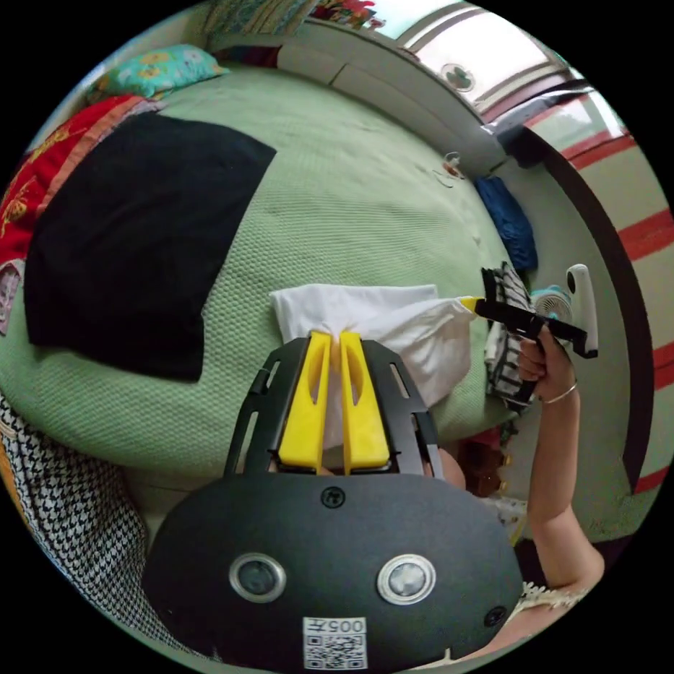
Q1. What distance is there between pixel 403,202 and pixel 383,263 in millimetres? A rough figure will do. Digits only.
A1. 259

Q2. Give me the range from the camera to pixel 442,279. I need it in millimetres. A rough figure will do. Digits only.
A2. 458

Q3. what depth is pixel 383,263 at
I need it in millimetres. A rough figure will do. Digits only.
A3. 374

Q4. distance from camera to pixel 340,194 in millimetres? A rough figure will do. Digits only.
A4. 363

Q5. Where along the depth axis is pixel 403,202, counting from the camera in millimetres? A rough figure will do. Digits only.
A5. 469

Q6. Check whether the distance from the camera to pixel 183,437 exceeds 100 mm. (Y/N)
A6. Y.

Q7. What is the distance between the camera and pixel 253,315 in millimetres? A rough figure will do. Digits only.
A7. 254

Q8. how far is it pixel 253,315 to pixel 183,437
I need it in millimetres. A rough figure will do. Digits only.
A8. 181

